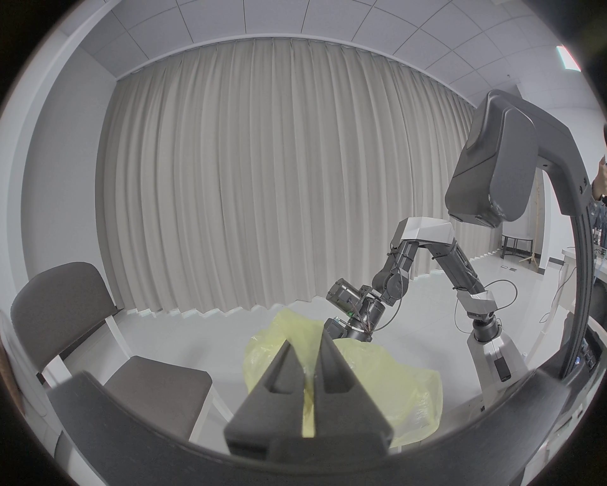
deeper of the spot at column 305, row 206 and the spot at column 399, row 351 ... the spot at column 305, row 206
viewer distance to the spot at column 310, row 198 ... 4.4 ft
camera range to the spot at column 208, row 304 ... 4.5 ft
distance from the spot at column 309, row 178 to the spot at column 183, row 264 ... 4.5 ft
